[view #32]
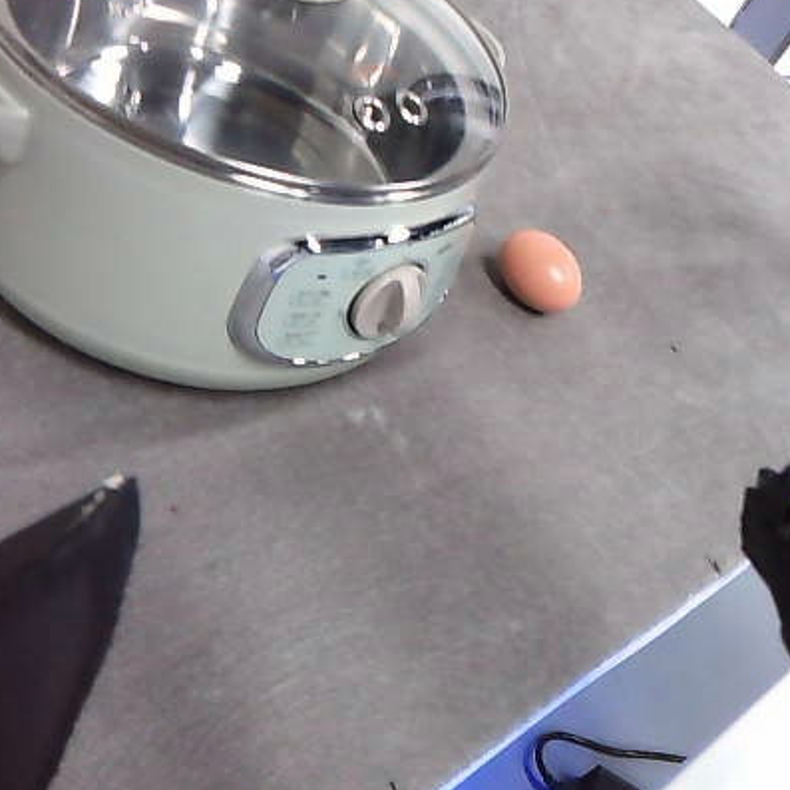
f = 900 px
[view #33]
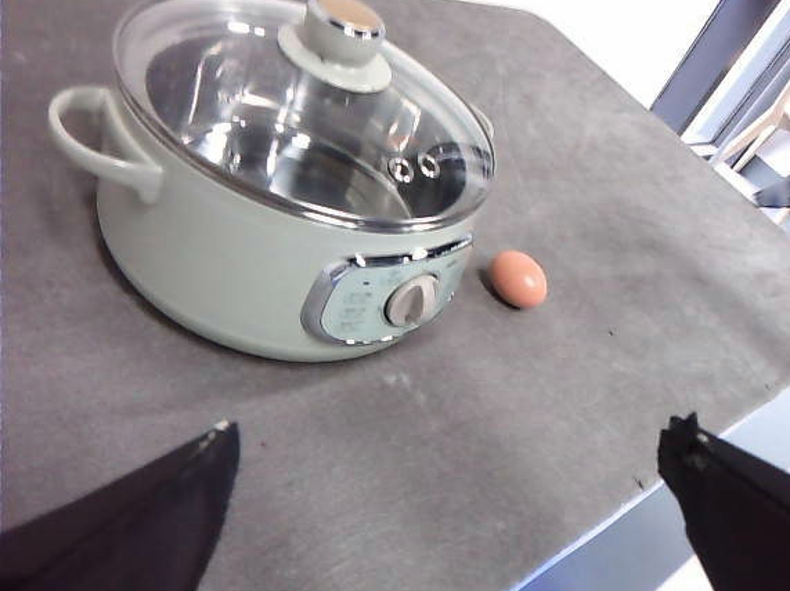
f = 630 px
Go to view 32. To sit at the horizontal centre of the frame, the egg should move left.
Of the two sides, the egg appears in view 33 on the right.
